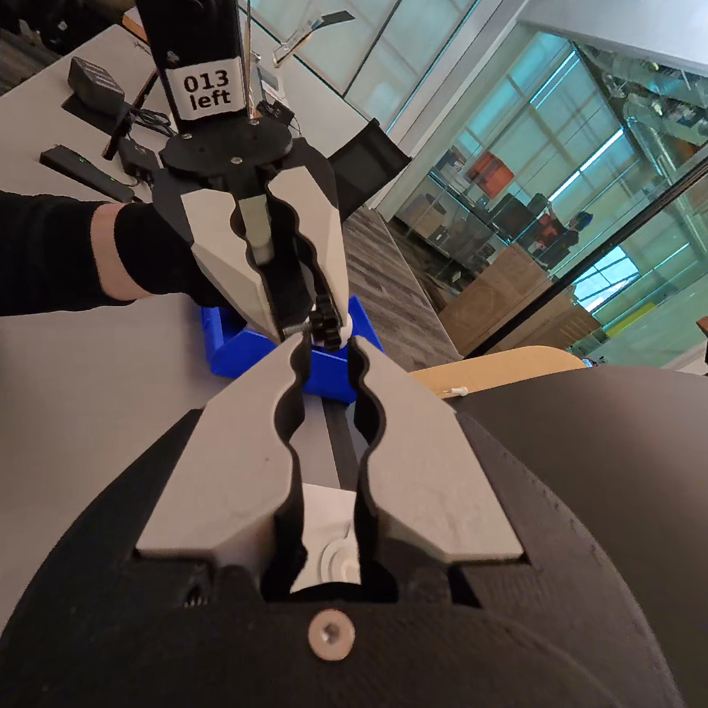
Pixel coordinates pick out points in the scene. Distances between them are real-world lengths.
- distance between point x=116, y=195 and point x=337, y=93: 492 centimeters
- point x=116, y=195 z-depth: 64 centimeters
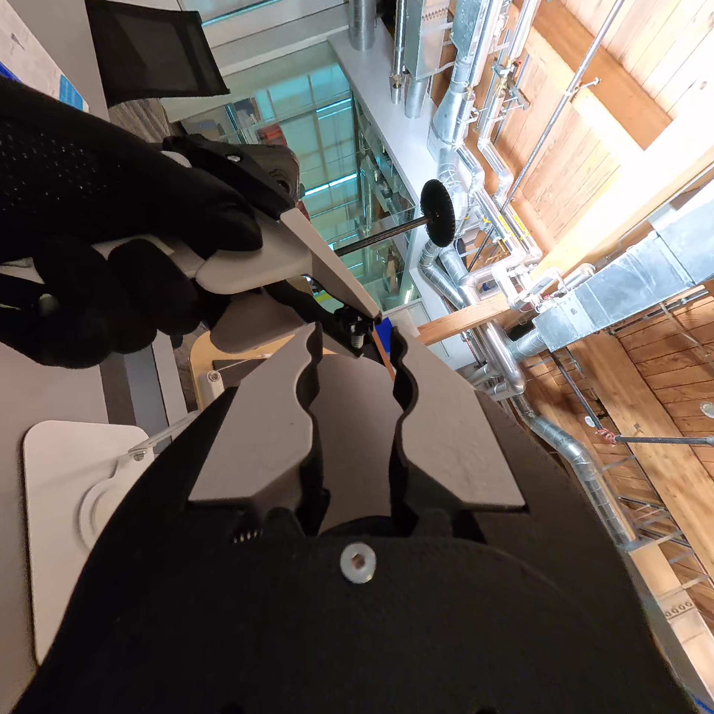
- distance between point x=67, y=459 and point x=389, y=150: 416 centimeters
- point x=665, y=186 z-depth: 156 centimeters
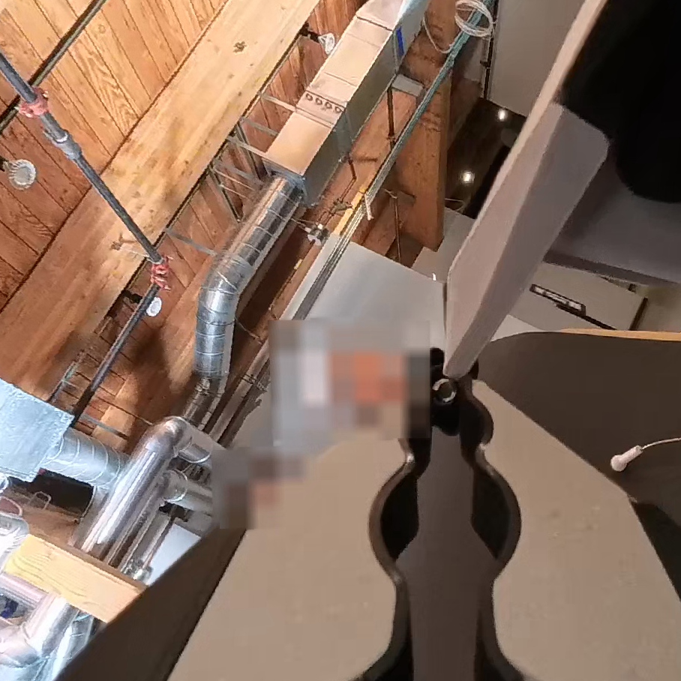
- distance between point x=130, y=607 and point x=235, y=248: 365 centimeters
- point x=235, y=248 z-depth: 366 centimeters
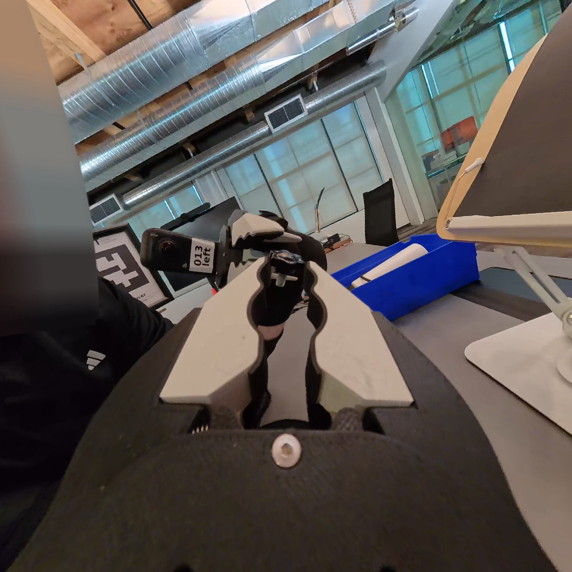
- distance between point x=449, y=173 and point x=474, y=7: 215 centimeters
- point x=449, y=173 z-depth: 443 centimeters
